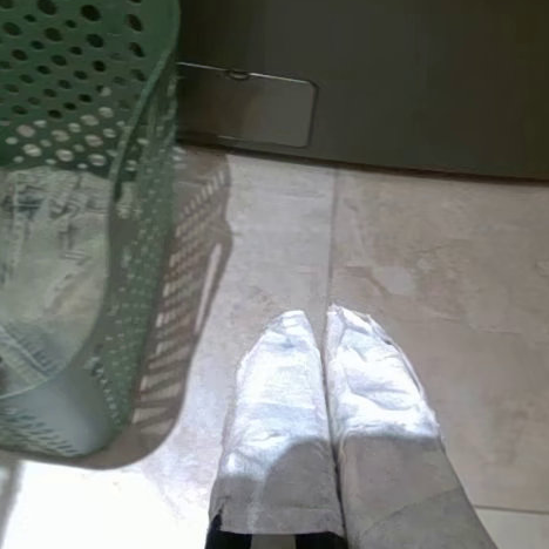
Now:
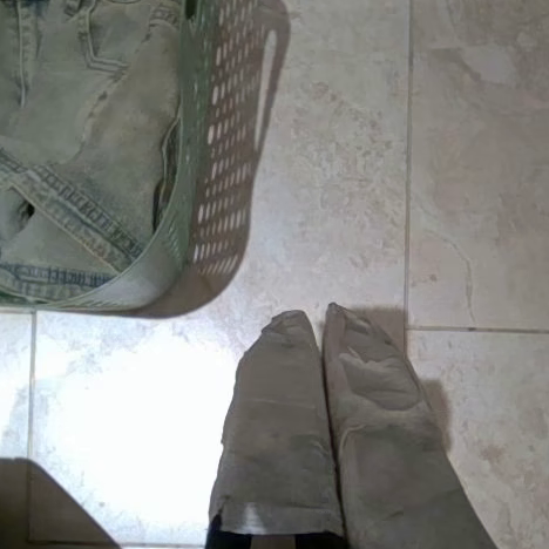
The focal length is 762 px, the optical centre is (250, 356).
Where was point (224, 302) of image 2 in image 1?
[156, 459]
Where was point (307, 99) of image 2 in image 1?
[243, 297]
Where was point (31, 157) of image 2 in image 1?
[1, 317]
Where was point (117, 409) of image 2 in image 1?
[49, 548]
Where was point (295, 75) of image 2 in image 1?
[234, 278]
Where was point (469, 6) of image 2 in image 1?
[378, 236]
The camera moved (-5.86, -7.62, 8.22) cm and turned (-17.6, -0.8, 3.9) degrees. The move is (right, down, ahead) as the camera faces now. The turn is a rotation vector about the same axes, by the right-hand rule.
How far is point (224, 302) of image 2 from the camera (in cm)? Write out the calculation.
In image 1: (156, 459)
Lens distortion: small
Corrected for the turn = (156, 459) rotated by (17.6, 0.8, -3.9) degrees = (166, 229)
Shift in y = 229 - 302 = -73 px
Pixels from centre = 229 - 356 = -127 px
Depth = (focal length × move down - pixels from centre × move ahead) / shift = (762 × (-7.62) - (-127) × 8.22) / (-73) = (-5806.44 - (-1043.94)) / (-73) = -4762.5 / (-73) = 65.2 cm
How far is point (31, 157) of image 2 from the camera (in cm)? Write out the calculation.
In image 1: (1, 317)
Lens distortion: small
Corrected for the turn = (1, 317) rotated by (17.6, 0.8, -3.9) degrees = (-13, 90)
Shift in y = 90 - 157 = -67 px
Pixels from centre = 90 - 356 = -266 px
Depth = (focal length × move down - pixels from centre × move ahead) / shift = (762 × (-7.62) - (-266) × 8.22) / (-67) = (-5806.44 - (-2186.52)) / (-67) = -3619.92 / (-67) = 54.0 cm
